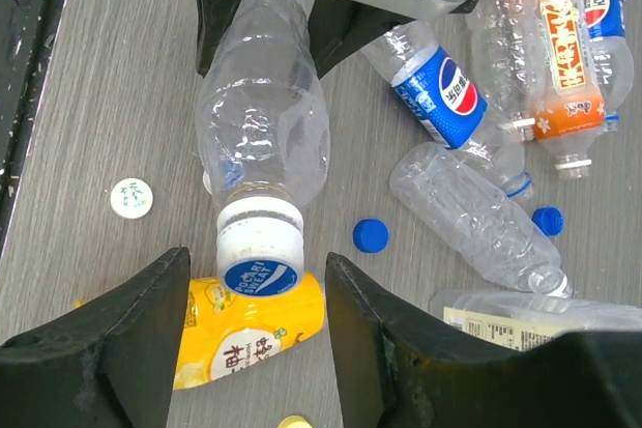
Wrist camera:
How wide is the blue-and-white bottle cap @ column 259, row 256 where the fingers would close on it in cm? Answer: 2.8
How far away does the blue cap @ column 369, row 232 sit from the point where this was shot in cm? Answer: 38.9
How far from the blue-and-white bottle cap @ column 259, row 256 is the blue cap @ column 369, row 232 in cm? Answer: 26.6
